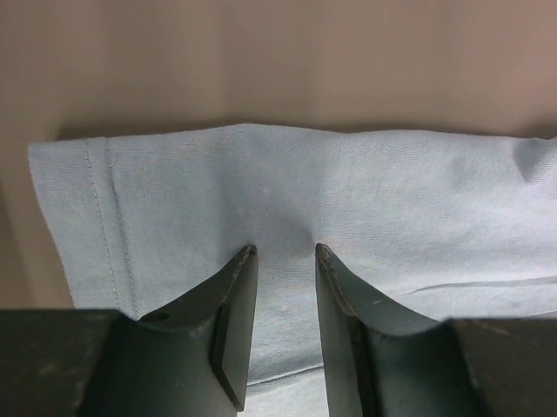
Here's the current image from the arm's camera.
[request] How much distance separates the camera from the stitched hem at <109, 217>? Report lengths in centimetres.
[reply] It's roughly 12.6 cm from the lens.
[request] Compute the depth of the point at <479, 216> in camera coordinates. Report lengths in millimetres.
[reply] Roughly 172 mm.
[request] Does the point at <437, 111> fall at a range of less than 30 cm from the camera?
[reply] yes
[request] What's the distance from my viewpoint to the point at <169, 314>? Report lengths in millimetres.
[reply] About 74 mm.
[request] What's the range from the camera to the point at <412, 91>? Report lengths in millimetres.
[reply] Maybe 145 mm.
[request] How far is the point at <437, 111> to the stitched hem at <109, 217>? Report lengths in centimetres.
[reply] About 14.4 cm.
